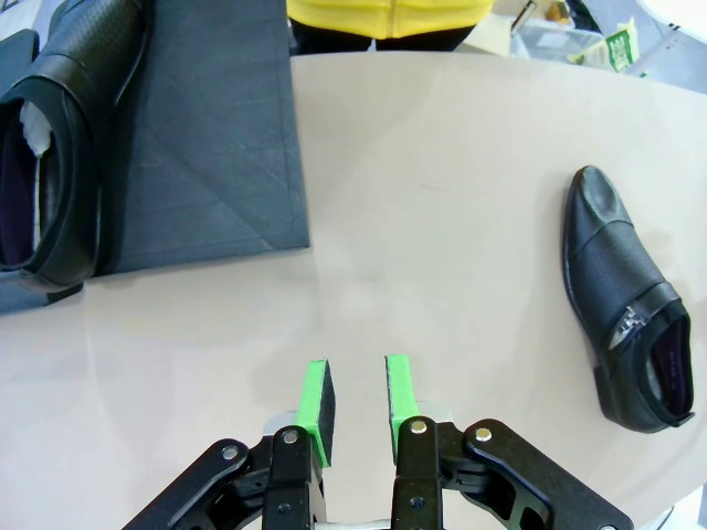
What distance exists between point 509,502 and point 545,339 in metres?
0.302

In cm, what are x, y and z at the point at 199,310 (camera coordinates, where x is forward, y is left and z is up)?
(32.6, 13.6, -3.3)

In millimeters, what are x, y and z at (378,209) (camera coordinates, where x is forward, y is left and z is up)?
(352, -18, 55)

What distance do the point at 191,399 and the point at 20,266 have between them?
0.193m

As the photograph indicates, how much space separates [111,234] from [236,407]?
17.5cm

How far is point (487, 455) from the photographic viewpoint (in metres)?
0.091

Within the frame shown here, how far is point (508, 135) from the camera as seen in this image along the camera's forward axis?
1.234 feet

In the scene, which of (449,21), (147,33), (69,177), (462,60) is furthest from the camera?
(449,21)

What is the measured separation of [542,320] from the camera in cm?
35.6

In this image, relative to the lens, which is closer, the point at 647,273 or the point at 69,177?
the point at 69,177

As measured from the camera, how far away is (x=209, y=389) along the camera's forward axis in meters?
0.318

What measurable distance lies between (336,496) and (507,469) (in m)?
0.282

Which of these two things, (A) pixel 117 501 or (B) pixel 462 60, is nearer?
(A) pixel 117 501

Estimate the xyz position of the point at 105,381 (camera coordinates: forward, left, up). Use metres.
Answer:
(0.307, 0.231, -0.100)

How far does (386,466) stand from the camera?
12.80 inches

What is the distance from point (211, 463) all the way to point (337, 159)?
303 mm

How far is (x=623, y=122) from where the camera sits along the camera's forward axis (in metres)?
0.399

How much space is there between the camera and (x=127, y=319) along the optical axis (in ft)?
1.041

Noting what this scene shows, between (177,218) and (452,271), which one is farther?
(452,271)

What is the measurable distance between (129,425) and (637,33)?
6.141 ft

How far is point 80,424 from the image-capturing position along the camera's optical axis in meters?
0.298

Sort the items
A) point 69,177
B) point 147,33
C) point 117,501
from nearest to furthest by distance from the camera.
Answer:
1. point 69,177
2. point 147,33
3. point 117,501

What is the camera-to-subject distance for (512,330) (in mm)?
352
